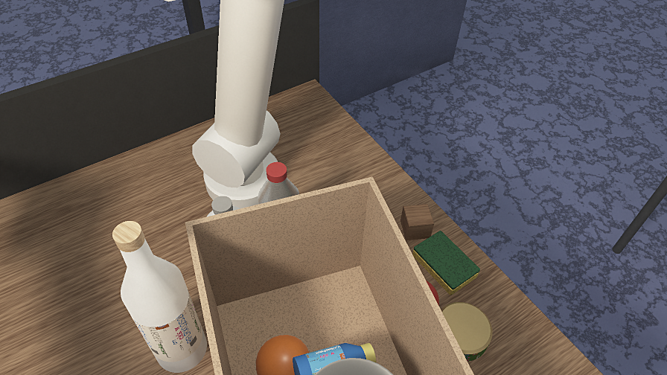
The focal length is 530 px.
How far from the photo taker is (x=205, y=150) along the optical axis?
2.942ft

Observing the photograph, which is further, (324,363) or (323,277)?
(323,277)

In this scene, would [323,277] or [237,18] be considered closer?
[237,18]

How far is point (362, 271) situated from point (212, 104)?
0.488 m

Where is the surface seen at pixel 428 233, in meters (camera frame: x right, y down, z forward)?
(0.167, 0.080, 0.930)

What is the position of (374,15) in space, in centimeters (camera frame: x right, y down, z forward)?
(15.0, -62.7, 192.7)

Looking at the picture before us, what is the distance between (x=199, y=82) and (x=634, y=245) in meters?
1.493

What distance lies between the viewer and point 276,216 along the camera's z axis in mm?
724

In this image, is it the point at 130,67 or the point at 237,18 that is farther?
the point at 130,67

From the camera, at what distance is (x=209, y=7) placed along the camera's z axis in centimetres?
262.9

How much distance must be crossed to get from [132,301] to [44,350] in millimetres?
276

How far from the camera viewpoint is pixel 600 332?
1545 millimetres

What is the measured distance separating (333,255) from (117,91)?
0.500m

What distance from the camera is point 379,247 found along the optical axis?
0.764 metres

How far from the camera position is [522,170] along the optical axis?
195.6 centimetres

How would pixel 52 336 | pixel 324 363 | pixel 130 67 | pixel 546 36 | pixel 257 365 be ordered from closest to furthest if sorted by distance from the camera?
1. pixel 324 363
2. pixel 257 365
3. pixel 52 336
4. pixel 130 67
5. pixel 546 36

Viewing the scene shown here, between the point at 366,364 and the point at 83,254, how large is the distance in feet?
1.773

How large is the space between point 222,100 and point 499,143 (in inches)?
58.10

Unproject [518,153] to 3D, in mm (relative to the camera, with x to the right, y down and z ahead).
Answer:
(702, -129, 2013)

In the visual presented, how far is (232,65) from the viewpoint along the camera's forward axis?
0.741 meters

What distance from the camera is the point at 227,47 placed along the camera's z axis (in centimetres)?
72.4

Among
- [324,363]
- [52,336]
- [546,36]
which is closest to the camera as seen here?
[324,363]

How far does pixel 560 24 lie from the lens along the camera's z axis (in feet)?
8.517
